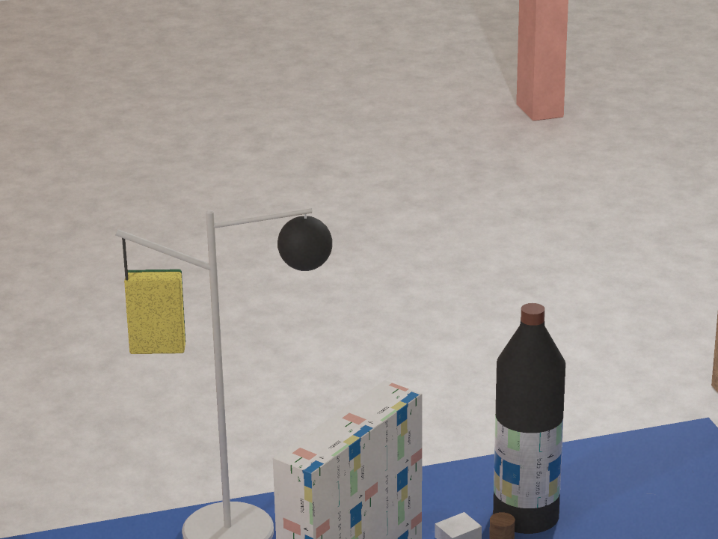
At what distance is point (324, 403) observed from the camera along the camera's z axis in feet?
12.585

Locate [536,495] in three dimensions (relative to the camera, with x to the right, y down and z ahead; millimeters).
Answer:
(230, 292, 2321)

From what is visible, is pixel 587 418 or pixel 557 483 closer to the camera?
pixel 557 483

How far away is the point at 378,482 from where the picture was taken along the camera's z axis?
2097 mm

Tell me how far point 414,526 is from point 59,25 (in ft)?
13.701

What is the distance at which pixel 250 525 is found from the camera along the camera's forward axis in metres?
2.349

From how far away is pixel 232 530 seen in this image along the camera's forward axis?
7.674 feet

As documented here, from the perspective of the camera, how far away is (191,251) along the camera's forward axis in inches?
177.18

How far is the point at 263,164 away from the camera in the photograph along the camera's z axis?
4.988m

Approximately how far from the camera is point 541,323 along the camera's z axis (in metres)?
2.243

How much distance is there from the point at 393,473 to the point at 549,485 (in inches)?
11.47

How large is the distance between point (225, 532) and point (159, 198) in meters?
2.543

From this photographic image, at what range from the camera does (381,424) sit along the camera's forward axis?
2.066 metres

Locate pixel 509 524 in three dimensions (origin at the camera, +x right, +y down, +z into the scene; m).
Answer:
(0.195, 0.330, 2.316)

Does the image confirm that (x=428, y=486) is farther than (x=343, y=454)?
Yes

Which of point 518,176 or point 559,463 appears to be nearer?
point 559,463

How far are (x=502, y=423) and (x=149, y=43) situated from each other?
3.824 m
